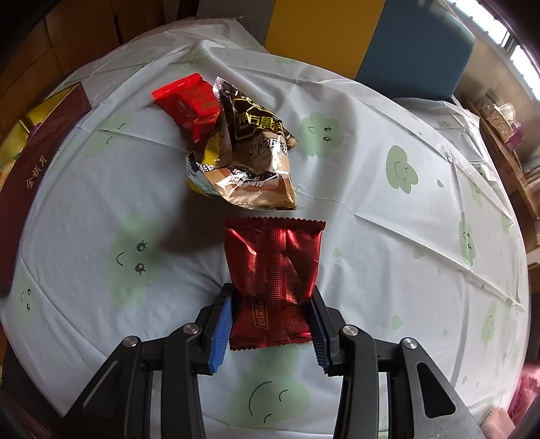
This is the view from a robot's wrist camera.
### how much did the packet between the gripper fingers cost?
i can't tell what it cost from a photo.

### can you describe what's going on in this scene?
a black two-fingered gripper is reaching over a table covered with a printed cloth, with a shiny packet between its fingertips. a couple more wrappers lie just beyond it, and part of a box shows at the left edge.

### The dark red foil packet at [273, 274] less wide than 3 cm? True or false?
false

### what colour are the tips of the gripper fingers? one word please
blue

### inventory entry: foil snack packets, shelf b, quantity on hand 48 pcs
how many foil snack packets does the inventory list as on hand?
48 pcs

